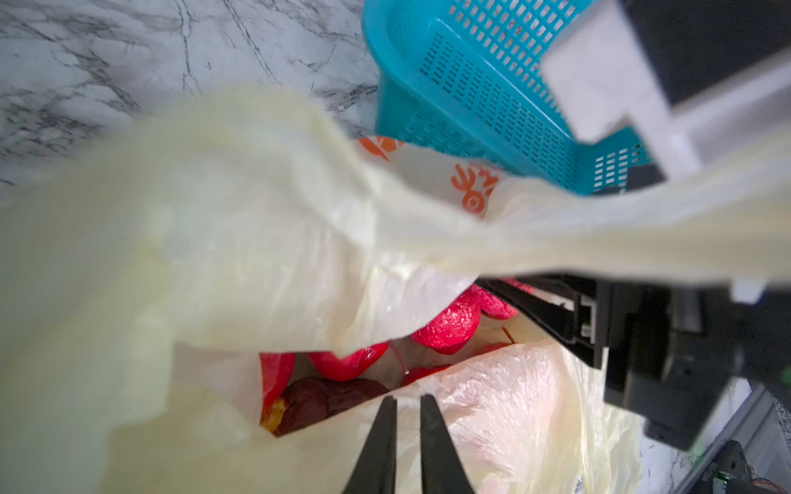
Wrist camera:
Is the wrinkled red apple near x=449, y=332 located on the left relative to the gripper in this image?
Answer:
No.
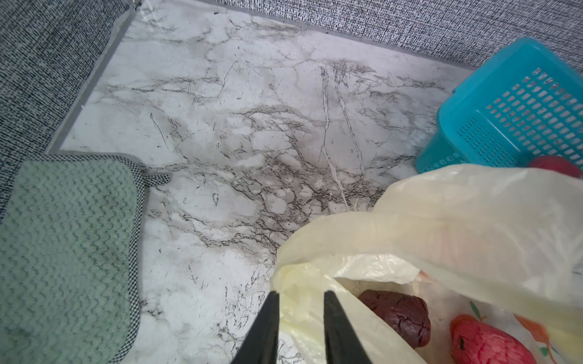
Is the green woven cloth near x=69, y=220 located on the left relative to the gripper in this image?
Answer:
Yes.
